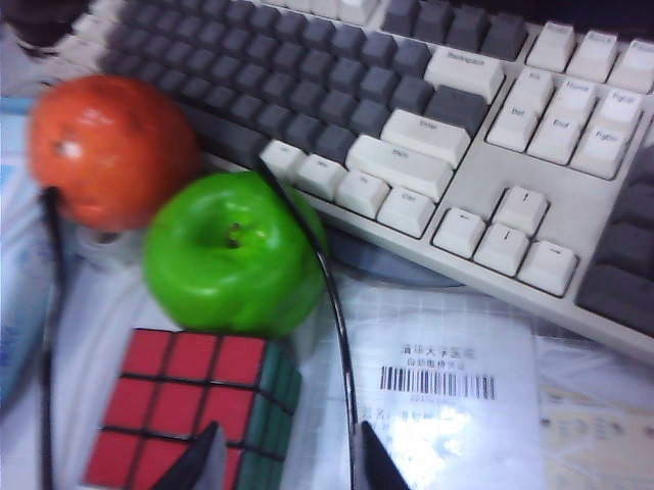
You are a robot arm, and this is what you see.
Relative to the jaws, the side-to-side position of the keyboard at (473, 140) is 7.3 cm right.
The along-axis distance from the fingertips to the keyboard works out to 15.7 cm.
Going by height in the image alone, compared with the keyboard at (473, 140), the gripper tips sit lower.
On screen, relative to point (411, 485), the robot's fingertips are higher.
